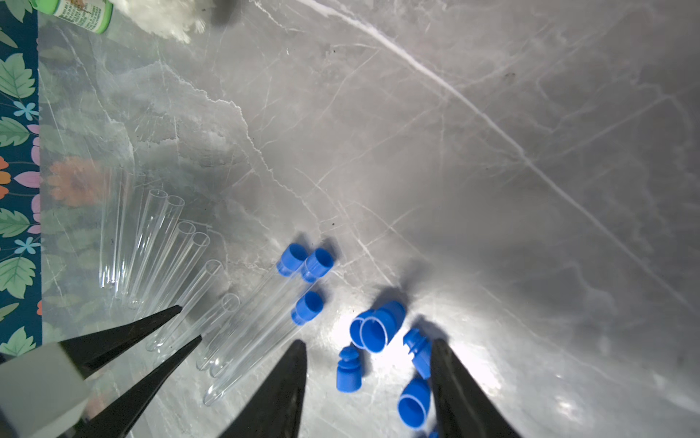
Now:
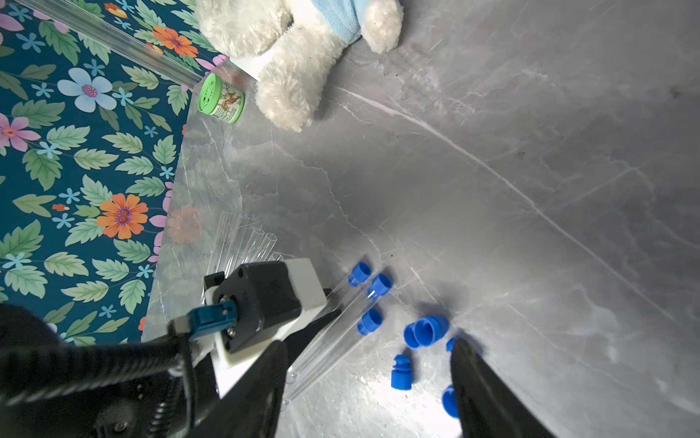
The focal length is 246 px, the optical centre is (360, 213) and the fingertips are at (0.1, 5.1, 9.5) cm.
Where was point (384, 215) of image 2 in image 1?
[321, 169]
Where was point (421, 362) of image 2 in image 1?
[372, 355]
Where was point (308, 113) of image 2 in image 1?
[193, 7]
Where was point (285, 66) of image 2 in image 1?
out of view
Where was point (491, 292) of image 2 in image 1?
[460, 270]
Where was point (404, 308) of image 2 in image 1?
[351, 290]
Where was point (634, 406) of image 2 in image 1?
[624, 403]
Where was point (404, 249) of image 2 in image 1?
[348, 215]
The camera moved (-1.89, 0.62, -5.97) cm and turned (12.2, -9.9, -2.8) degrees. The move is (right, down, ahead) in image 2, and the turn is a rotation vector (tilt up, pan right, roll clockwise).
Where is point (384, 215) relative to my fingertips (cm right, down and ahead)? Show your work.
Match in image 1: (321, 169)
Lens distortion: small
Corrected for the turn = (321, 169) rotated by (-12.2, 9.9, 2.8) degrees = (365, 221)
Shift in x = 365 − 384 = -19 px
Pixels from centre = 365 − 360 = 5 px
Depth = (focal length × move right − pixels from centre × move ahead) / shift = (246 × (-1.89) − 5 × (-5.97)) / (-19) = (-464.94 − (-29.85)) / (-19) = -435.09 / (-19) = 22.9 cm
Right of the camera = (x − centre x) × depth / focal length = (384 − 360) × 22.9 / 246 = 2.2 cm
Down from the camera = (y − centre y) × depth / focal length = (215 − 213) × 22.9 / 246 = 0.2 cm
Offset = (right, down, depth) − fingertips = (2.2, 0.2, 22.9) − (0.1, 5.1, 9.5) = (2.1, -4.9, 13.4) cm
Is that point where the fingertips would close? no
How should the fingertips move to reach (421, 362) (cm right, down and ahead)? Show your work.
Match in image 1: (372, 355)
Lens distortion: small
Corrected for the turn = (372, 355) rotated by (-12.2, 9.9, 2.8) degrees = (412, 443)
Shift in y = 443 − 362 = 81 px
Pixels from centre = 443 − 213 = 230 px
Depth = (focal length × move down − pixels from centre × move ahead) / shift = (246 × 0.62 − 230 × (-5.97)) / 81 = (152.52 − (-1373.1)) / 81 = 1525.62 / 81 = 18.8 cm
Right of the camera ≈ 4.6 cm
Down from the camera ≈ 10.7 cm
Offset = (right, down, depth) − fingertips = (4.6, 10.7, 18.8) − (0.1, 5.1, 9.5) = (4.5, 5.6, 9.3) cm
Is that point where the fingertips would close? no
